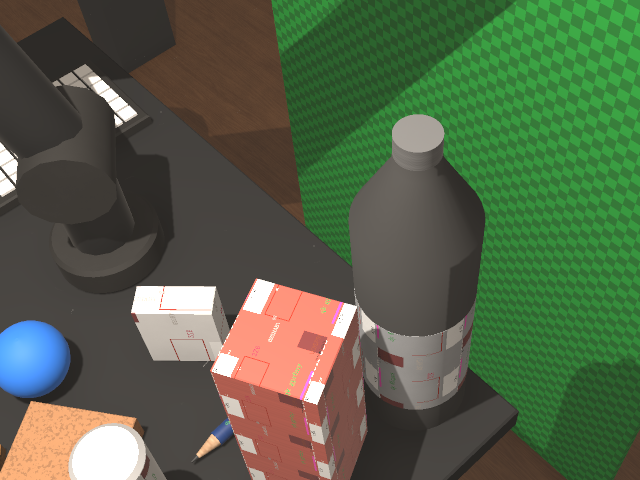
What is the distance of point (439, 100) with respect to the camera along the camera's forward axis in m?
1.14

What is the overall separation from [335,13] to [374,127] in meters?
0.19

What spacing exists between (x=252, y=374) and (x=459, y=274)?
0.14 m

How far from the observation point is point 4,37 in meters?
0.64

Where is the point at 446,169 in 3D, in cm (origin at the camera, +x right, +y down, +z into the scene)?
(7.5, -4.2, 51.5)

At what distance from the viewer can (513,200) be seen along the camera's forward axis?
114.2 cm

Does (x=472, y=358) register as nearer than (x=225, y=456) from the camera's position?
No

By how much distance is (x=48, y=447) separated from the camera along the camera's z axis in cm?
70.4

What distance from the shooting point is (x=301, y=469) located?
62.9cm

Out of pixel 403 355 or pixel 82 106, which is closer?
pixel 403 355

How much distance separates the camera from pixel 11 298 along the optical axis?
831mm

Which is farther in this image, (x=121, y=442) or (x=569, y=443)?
(x=569, y=443)

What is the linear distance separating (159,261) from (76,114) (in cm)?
18.5

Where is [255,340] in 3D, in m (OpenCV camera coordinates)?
(-0.041, 0.064, 0.554)

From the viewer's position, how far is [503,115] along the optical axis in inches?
41.36

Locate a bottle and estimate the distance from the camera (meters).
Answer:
(416, 278), 0.537 meters

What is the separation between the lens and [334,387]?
559 mm

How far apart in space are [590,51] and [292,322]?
49.5cm

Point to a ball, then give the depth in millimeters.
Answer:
(32, 359), 719 millimeters
